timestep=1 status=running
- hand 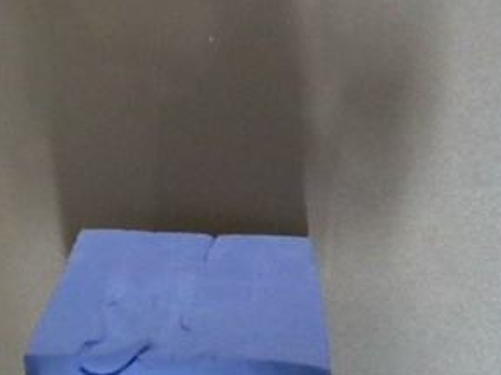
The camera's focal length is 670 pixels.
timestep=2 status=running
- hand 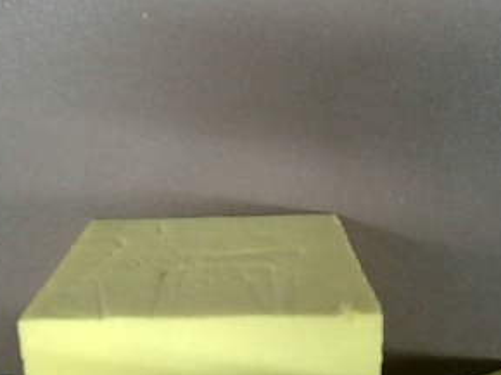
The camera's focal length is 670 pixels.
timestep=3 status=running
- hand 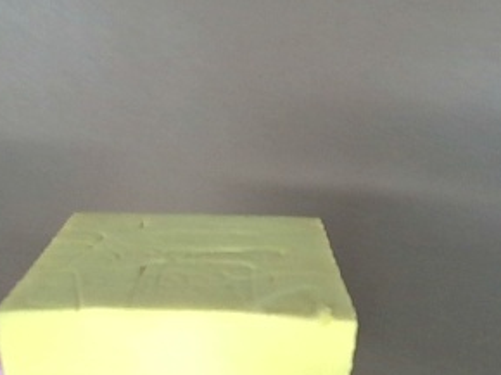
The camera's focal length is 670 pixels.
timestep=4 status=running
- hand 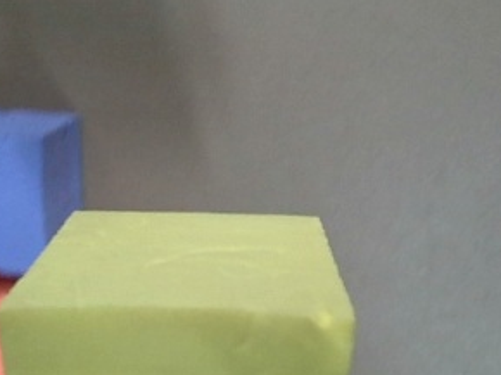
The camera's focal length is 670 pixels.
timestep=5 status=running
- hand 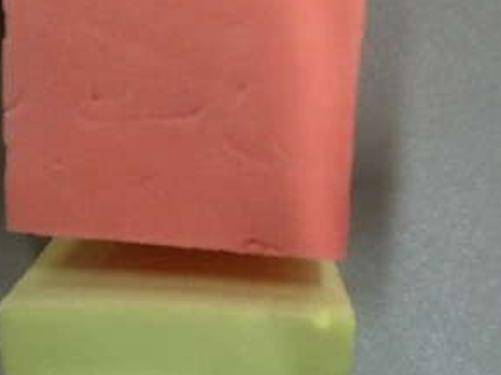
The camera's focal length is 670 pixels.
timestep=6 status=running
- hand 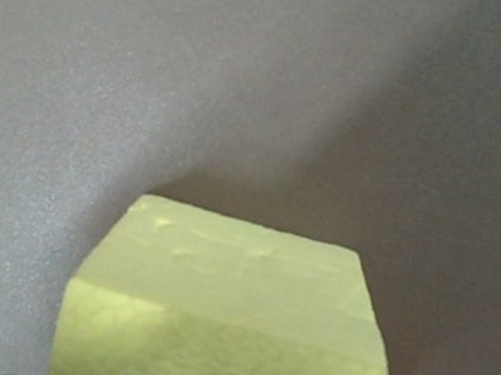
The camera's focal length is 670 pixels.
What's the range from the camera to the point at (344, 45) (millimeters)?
168 millimeters
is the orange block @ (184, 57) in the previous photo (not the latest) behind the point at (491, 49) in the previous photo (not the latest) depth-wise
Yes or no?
no
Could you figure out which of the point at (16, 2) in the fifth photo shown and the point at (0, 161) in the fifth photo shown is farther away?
the point at (0, 161) in the fifth photo shown
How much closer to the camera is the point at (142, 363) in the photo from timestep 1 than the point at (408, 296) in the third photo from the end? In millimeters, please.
208 millimeters
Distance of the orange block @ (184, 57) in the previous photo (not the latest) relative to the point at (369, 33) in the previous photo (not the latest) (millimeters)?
69 millimeters
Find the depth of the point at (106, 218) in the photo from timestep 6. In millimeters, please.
182 millimeters
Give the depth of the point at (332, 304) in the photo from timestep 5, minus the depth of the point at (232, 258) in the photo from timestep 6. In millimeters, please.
-33 millimeters
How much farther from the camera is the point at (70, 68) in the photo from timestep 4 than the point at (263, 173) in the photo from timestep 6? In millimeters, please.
138 millimeters
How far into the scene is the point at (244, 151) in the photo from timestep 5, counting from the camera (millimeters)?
109 millimeters
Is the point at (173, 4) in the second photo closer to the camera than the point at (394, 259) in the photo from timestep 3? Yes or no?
yes
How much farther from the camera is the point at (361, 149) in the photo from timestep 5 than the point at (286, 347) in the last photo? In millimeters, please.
49 millimeters
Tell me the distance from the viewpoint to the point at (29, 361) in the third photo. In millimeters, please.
119 millimeters
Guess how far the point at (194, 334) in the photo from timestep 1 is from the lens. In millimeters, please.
135 millimeters
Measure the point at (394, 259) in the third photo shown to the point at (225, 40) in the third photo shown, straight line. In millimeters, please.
133 millimeters
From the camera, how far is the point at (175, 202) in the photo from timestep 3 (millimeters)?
321 millimeters
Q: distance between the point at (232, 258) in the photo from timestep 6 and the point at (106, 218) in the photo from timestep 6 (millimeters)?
48 millimeters
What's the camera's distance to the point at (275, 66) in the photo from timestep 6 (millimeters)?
170 millimeters
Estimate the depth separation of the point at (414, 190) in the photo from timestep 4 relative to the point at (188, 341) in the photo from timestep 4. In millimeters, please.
202 millimeters
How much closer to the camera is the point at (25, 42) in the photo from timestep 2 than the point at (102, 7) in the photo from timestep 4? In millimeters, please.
144 millimeters
